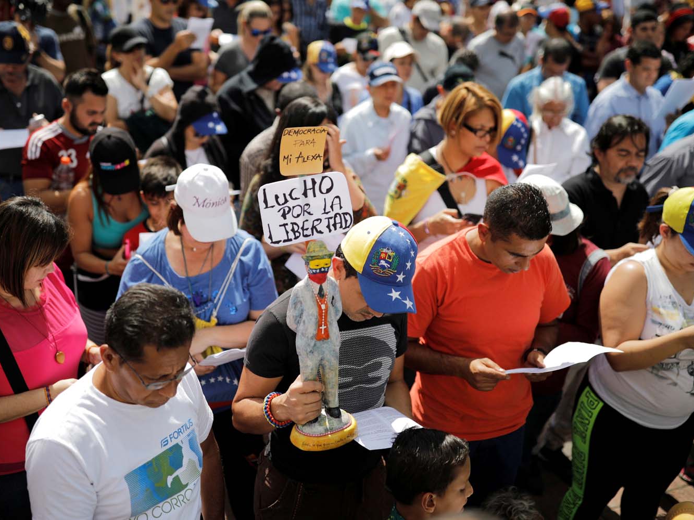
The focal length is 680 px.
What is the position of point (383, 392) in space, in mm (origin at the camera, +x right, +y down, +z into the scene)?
(143, 515, 2621)

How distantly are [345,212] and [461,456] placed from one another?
0.95m

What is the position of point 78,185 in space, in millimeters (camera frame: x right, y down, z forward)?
(-1549, -431, 3897)

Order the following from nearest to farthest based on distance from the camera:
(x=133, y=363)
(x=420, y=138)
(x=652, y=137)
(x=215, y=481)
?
(x=133, y=363) → (x=215, y=481) → (x=420, y=138) → (x=652, y=137)

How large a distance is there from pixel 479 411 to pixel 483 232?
80cm

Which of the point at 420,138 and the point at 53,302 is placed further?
the point at 420,138

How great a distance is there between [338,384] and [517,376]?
1116mm

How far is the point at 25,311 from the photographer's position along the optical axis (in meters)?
2.48

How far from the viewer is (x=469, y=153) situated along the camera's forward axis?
3984 mm

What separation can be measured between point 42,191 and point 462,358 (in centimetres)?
305

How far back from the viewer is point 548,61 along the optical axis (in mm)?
6895

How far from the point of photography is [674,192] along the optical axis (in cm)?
320

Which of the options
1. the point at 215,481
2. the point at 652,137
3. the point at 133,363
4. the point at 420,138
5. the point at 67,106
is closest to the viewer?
the point at 133,363

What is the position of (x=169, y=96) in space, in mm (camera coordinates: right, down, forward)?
(-1523, -1409, 5817)

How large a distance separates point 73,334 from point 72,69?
597cm

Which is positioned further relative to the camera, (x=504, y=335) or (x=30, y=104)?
(x=30, y=104)

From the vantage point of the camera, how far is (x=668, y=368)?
10.2 feet

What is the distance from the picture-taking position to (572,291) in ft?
11.4

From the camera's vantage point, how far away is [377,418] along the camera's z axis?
97.9 inches

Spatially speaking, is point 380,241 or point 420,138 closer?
point 380,241

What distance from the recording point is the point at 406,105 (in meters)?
7.15

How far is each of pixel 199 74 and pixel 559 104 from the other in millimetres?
3724

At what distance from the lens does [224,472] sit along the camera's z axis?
309 centimetres
